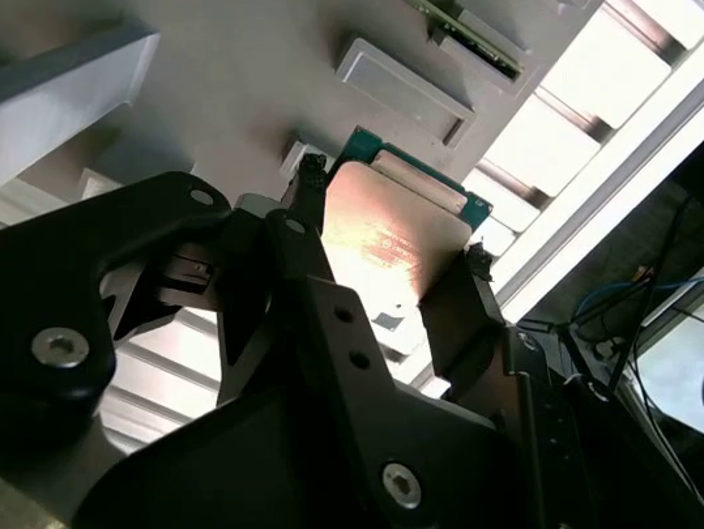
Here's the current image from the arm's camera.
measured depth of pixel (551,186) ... 246mm
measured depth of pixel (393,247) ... 146mm
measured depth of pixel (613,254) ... 1264mm
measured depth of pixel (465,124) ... 211mm
